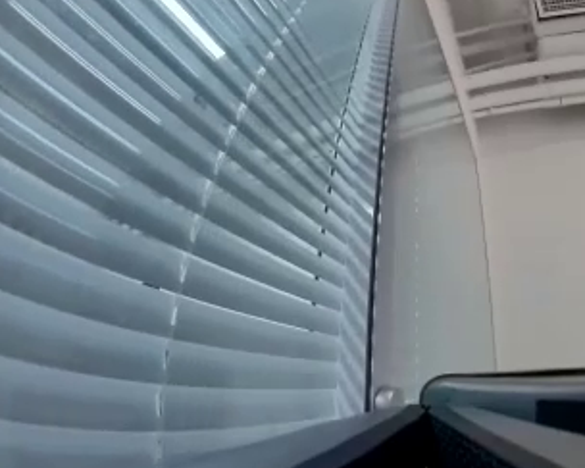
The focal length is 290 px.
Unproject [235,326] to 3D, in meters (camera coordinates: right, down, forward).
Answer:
(-0.042, 0.064, 0.212)

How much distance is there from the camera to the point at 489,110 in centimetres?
138.2

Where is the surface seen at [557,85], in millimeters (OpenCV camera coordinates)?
(1418, -939, 1107)

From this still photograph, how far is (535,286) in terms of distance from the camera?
1.100 meters

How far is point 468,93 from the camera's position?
4.645 feet

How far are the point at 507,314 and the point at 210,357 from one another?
59.16 inches

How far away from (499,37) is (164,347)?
90.48 inches

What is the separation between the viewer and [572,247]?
3.387ft

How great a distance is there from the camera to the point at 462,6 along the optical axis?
4.797 feet

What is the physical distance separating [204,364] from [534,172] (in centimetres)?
195.4

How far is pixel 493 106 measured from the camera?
1.348 metres

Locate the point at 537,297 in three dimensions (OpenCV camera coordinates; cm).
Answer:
(119.7, 32.4, 107.2)

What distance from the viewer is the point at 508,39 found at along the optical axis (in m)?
1.345

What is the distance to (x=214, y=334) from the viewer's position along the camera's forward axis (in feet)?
0.649

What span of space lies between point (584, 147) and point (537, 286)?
104.8 centimetres

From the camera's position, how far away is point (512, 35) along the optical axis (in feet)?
4.373

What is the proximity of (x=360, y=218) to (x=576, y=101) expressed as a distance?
1869 millimetres

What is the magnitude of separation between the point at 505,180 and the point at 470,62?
0.895 m
